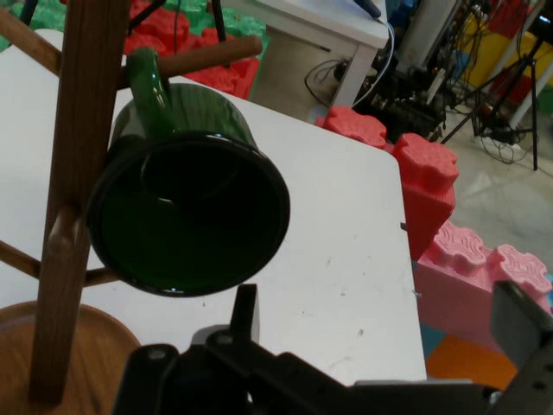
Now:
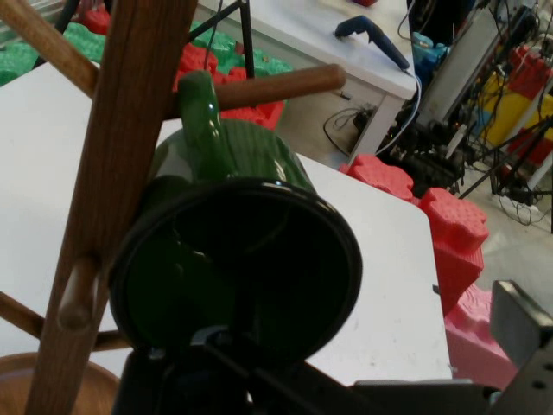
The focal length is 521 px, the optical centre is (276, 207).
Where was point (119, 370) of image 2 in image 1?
[115, 313]
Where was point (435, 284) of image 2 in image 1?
[403, 221]
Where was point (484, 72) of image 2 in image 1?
[461, 13]
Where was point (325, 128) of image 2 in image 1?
[306, 82]
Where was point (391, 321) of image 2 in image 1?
[361, 257]
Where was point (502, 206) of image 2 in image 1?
[484, 146]
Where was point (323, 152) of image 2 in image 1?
[305, 106]
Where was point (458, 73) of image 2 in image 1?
[434, 16]
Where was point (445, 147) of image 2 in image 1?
[425, 92]
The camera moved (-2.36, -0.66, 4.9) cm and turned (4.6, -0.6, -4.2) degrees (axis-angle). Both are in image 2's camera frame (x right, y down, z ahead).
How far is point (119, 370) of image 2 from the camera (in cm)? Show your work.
Same point in image 1: (115, 313)
Lens distortion: small
Corrected for the turn = (115, 313) rotated by (-4.6, 0.6, 4.2) degrees = (109, 345)
Parallax in y = 345 − 370 = -25 px
Pixels from centre = 345 − 207 = 138 px
Depth = (focal length × move down − pixels from centre × move ahead) ÷ parallax = (521 × (-0.66) − 138 × 4.9) ÷ (-25) = (-343.86 − 676.2) ÷ (-25) = -1020.06 ÷ (-25) = 40.8 cm
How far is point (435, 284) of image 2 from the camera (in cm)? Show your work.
Same point in image 1: (403, 221)
Lens distortion: small
Corrected for the turn = (403, 221) rotated by (-4.6, 0.6, 4.2) degrees = (407, 273)
Parallax in x = 407 − 435 = -28 px
Pixels from centre = 407 − 276 = 131 px
Depth = (focal length × move right − pixels from centre × move ahead) ÷ parallax = (521 × (-2.36) − 131 × 4.9) ÷ (-28) = (-1229.56 − 641.9) ÷ (-28) = -1871.46 ÷ (-28) = 66.8 cm
